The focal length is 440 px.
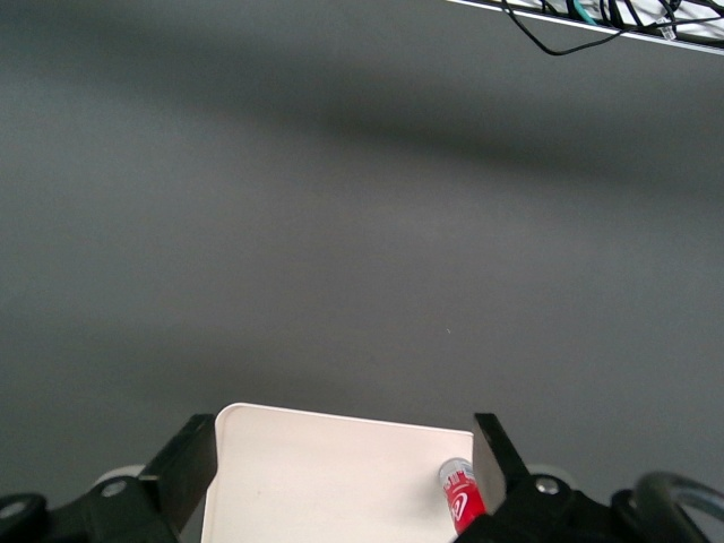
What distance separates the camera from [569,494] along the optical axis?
0.09 m

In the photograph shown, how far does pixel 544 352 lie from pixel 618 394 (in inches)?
4.97

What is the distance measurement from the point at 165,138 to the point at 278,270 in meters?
0.23

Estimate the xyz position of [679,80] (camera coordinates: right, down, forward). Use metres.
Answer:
(0.427, -0.262, 0.591)

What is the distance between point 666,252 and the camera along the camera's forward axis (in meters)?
0.61

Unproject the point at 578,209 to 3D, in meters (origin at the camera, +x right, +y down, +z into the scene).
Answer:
(0.291, -0.086, 0.597)

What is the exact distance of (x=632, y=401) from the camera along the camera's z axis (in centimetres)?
61.8

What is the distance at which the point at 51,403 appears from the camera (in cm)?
58.5

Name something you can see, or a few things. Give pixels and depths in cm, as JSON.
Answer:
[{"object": "tray", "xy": [329, 474], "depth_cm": 60.3}]

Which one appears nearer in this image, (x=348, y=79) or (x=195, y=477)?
(x=195, y=477)

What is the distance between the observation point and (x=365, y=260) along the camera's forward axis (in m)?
0.59

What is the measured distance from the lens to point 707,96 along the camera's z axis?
1.950 ft

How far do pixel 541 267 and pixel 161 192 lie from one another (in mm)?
522

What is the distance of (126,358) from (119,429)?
0.10m

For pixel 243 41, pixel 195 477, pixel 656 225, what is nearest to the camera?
pixel 195 477

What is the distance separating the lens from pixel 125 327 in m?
0.58

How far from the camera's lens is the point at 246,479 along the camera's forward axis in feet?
1.97

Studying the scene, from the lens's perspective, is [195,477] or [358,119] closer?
[195,477]
